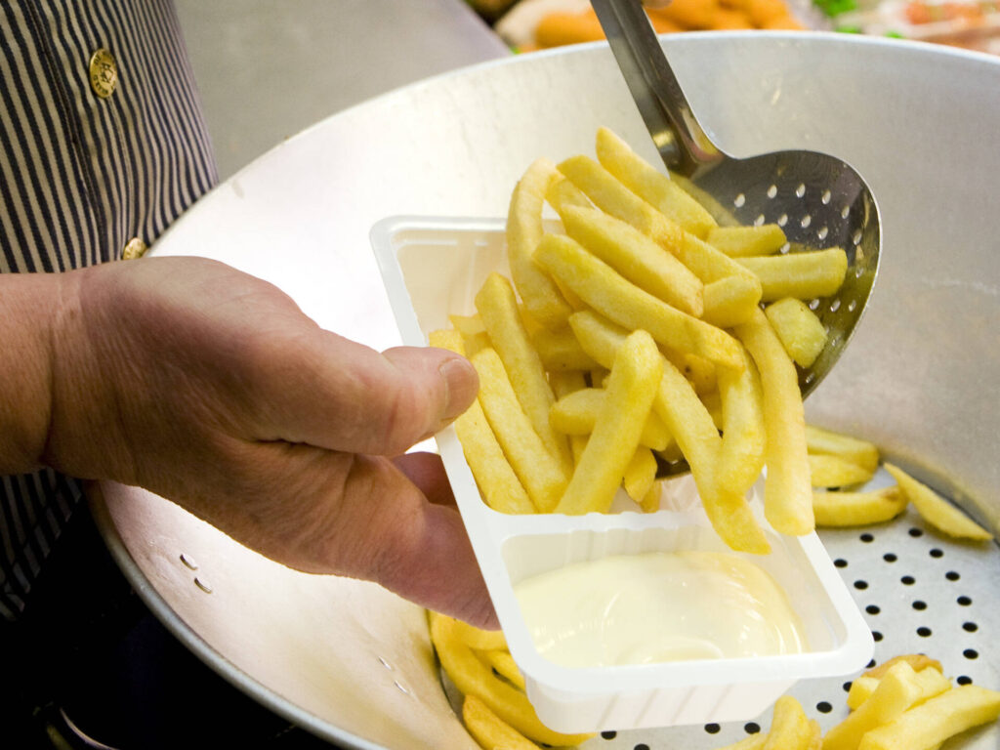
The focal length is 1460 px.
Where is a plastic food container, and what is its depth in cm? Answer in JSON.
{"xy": [563, 540], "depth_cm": 41.7}
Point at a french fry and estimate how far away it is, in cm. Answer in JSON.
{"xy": [686, 437], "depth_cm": 40.9}
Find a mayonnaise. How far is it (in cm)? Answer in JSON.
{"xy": [658, 611], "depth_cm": 41.5}
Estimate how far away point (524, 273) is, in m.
0.456
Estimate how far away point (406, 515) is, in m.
0.423
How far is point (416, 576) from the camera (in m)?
0.422
